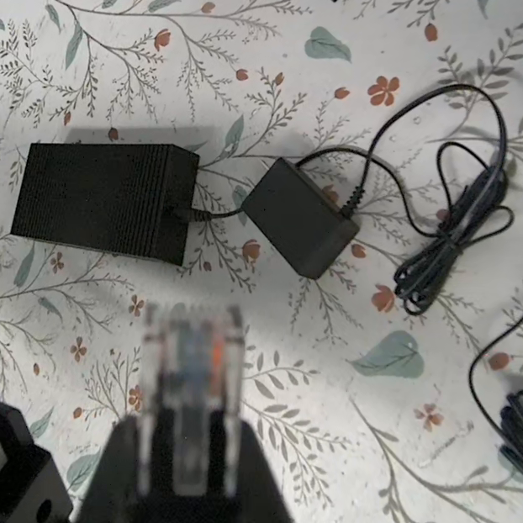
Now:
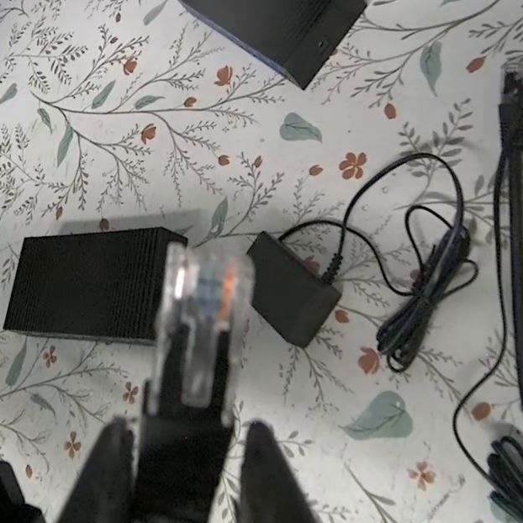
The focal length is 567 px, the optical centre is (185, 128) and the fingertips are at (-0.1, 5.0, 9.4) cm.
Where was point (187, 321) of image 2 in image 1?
[172, 404]
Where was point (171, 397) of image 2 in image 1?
[162, 480]
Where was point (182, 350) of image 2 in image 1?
[169, 431]
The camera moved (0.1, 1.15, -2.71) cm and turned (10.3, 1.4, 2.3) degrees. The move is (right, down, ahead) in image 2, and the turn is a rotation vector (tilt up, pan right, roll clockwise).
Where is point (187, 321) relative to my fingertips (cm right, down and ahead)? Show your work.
In image 1: (172, 404)
Lens distortion: small
Corrected for the turn = (172, 404) rotated by (-10.3, -1.4, -2.3) degrees = (170, 545)
Disparity in y = 545 - 321 = 224 px
Pixels from centre = 545 - 128 = 417 px
Depth = (focal length * move down - pixels from centre * move ahead) / disparity = (567 * 1.15 - 417 * (-2.71)) / 224 = (652.05 - (-1130.07)) / 224 = 1782.12 / 224 = 8.0 cm
Right of the camera ~ 0.0 cm
Down from the camera ~ 2.5 cm
From the fingertips = (right, down, depth) - fingertips = (0.0, 2.5, 8.0) - (-0.1, 5.0, 9.4) = (0.1, -2.5, -1.4) cm
Would closing now pinch that exact spot? no
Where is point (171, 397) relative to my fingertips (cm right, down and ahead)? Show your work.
In image 1: (162, 480)
Lens distortion: small
Corrected for the turn = (162, 480) rotated by (-10.3, -1.4, -2.3) degrees = (162, 642)
Disparity in y = 642 - 397 = 245 px
Pixels from centre = 642 - 128 = 514 px
Depth = (focal length * move down - pixels from centre * move ahead) / disparity = (567 * 1.15 - 514 * (-2.71)) / 245 = (652.05 - (-1392.94)) / 245 = 2044.99 / 245 = 8.3 cm
Right of the camera ~ -0.2 cm
Down from the camera ~ 3.7 cm
From the fingertips = (right, down, depth) - fingertips = (-0.2, 3.7, 8.3) - (-0.1, 5.0, 9.4) = (-0.1, -1.3, -1.1) cm
Would closing now pinch that exact spot? maybe
